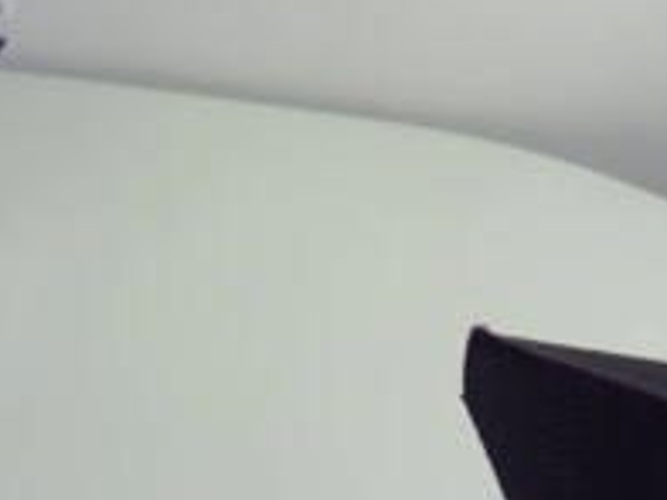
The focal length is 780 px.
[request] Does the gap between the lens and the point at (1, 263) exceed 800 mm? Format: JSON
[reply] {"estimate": false}
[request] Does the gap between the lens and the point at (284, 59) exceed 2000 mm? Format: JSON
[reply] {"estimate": false}
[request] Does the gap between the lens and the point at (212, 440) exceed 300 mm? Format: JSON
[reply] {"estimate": true}
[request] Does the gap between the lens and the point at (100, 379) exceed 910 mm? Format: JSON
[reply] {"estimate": false}
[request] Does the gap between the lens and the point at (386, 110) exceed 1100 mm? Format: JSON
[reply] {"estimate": false}
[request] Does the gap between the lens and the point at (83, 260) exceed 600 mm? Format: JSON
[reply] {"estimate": false}
